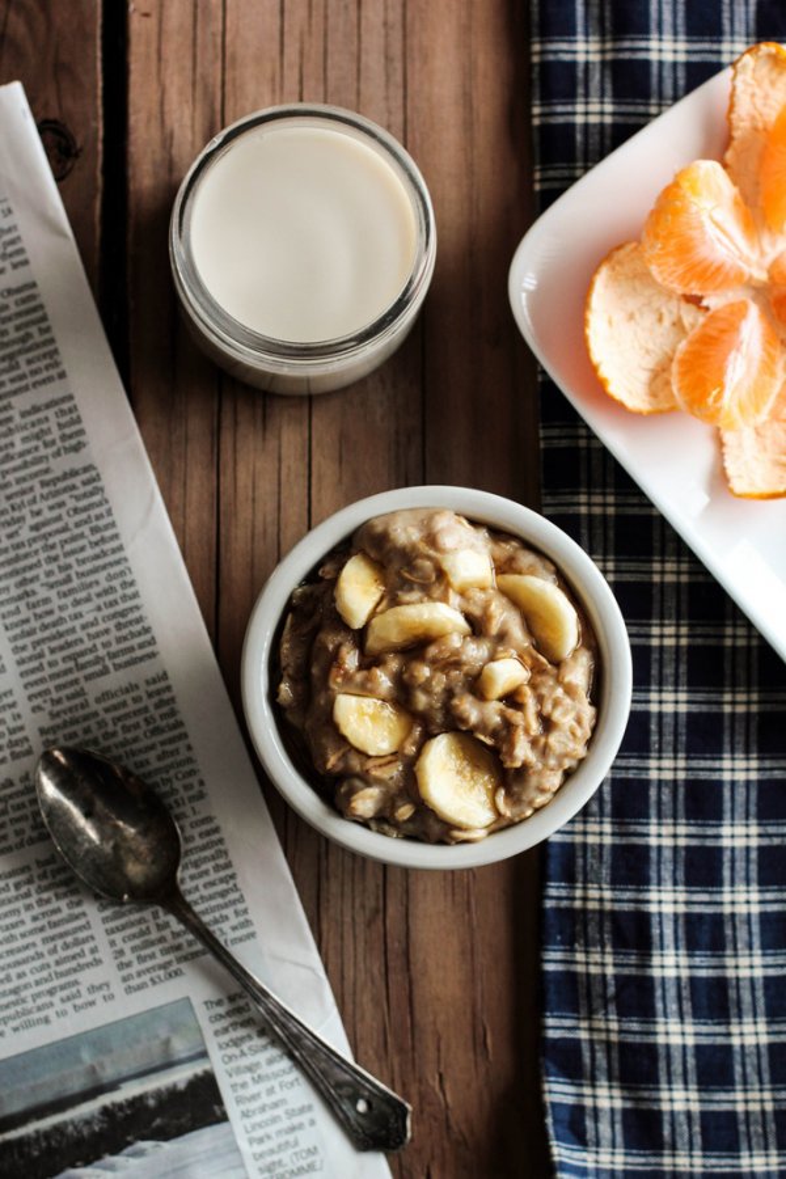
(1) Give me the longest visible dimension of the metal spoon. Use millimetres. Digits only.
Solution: 157
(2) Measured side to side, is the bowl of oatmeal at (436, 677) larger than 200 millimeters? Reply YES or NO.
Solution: NO
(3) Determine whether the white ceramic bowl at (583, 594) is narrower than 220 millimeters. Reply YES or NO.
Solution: YES
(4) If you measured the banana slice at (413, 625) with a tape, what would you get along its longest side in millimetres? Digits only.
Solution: 26
